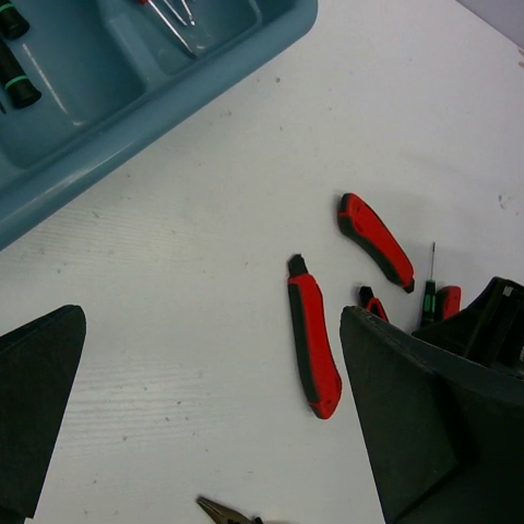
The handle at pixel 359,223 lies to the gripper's right.
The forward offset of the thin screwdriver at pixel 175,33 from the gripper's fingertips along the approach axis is 0.280 meters.
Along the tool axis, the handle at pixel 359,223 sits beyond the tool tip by 0.231 meters.
